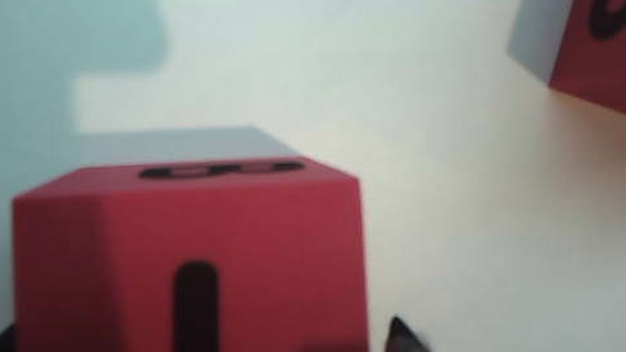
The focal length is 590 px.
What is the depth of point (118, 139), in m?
0.134
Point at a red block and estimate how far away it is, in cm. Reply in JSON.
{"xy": [190, 296], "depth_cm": 8.3}
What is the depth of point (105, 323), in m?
0.082
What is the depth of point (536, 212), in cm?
14.3
